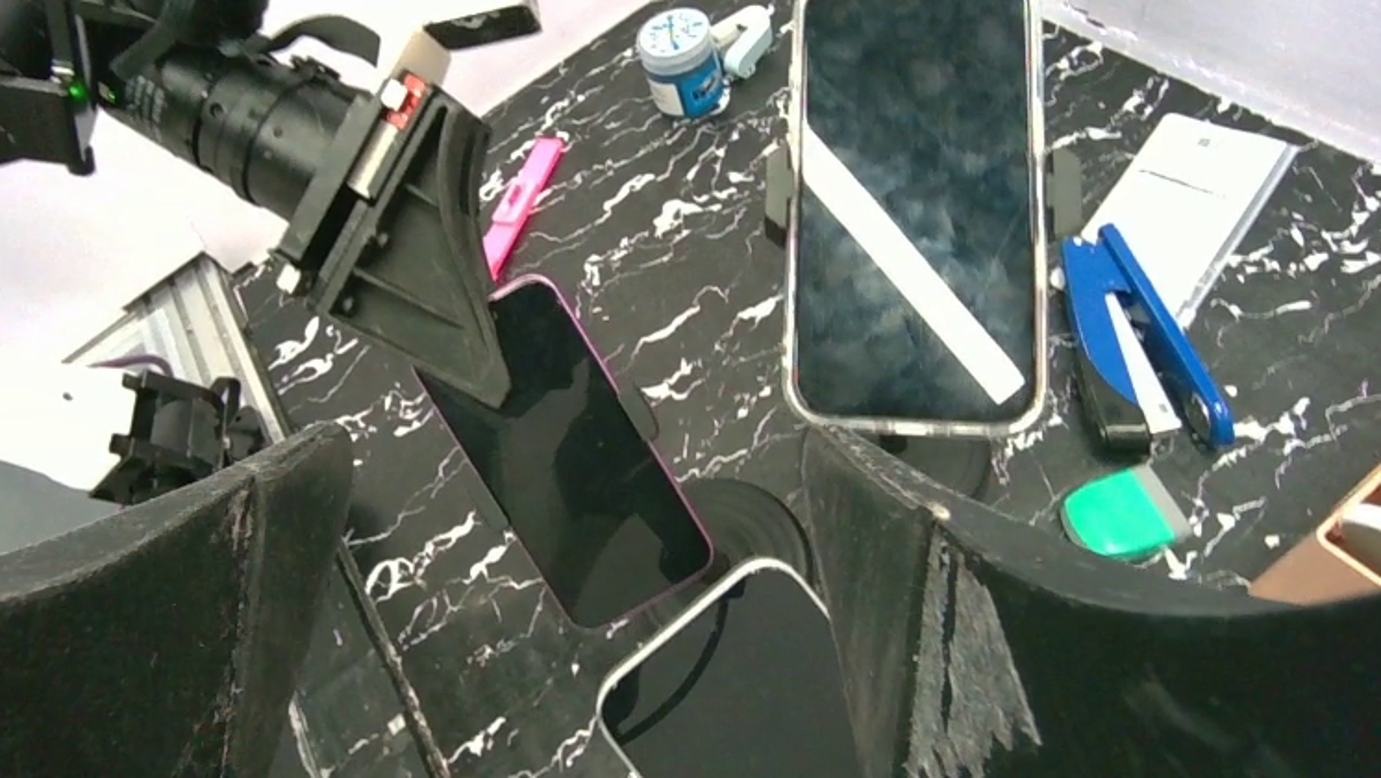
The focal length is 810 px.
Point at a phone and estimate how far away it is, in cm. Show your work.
Location: (572, 473)
Edge pixels: (493, 497), (629, 414)
Apparent size = √((629 − 493)² + (497 − 414)²) = 159 px
Physical size ≈ 6.6 cm
Depth = focal length × physical size / apparent size = 810 × 6.6 / 159 = 33.6 cm
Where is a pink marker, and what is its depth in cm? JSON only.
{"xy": [508, 223], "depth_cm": 70.4}
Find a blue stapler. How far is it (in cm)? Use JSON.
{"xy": [1102, 269], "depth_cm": 50.1}
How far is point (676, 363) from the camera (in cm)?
58.7
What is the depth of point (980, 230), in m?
0.240
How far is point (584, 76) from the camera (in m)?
0.800
